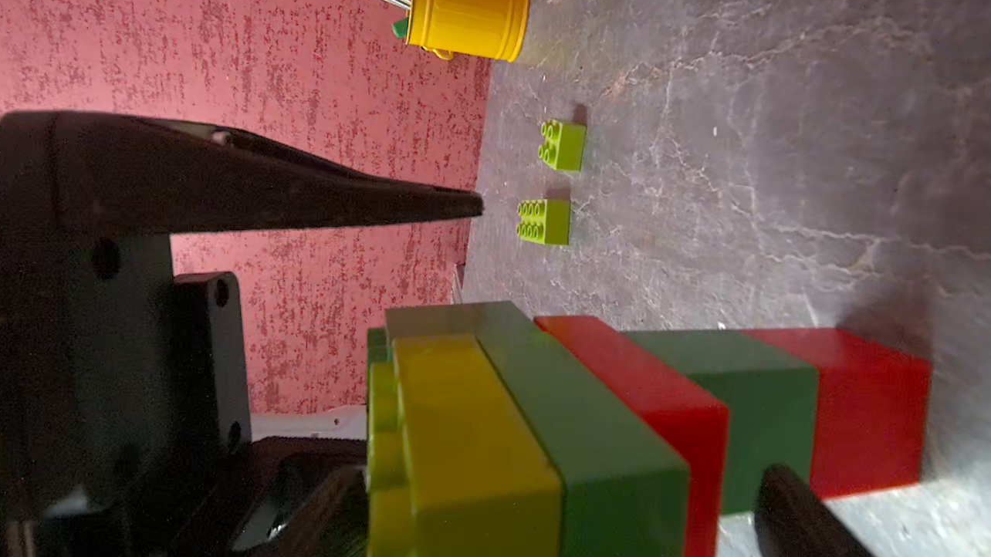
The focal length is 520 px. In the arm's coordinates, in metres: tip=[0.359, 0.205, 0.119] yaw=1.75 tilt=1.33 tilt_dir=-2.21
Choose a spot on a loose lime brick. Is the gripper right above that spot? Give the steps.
Loose lime brick: at (563, 146)
Where the gripper would land: (960, 479)
Offset right in the image: about -0.213 m
Offset up in the image: about 0.174 m
Image right, in the arm's axes = (cos(yaw), sin(yaw)) = (cos(1.75), sin(1.75)) = (-0.178, 0.984)
Image up, in the arm's axes = (-sin(yaw), cos(yaw)) = (-0.984, -0.178)
Move = offset right * image right + offset up * image up = -0.213 * (-0.178, 0.984) + 0.174 * (-0.984, -0.178) = (-0.133, -0.241) m
New position = tip + move = (0.359, 0.205) + (-0.133, -0.241) = (0.226, -0.036) m
Length of the move = sqrt((-0.133)^2 + (-0.241)^2) = 0.275 m
Lined up (within 0.02 m)? 0.275 >= 0.02, so no
